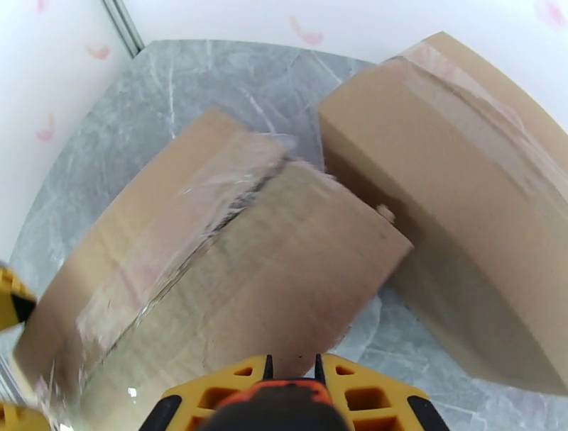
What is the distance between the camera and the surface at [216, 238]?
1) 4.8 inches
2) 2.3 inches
1
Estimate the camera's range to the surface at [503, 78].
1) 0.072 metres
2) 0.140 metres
2
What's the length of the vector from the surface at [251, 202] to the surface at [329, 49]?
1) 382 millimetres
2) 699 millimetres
1
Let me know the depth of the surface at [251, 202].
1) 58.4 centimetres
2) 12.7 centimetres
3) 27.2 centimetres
2
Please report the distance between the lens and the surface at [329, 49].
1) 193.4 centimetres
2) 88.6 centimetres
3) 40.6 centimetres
3
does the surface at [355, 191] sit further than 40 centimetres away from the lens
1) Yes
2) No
2
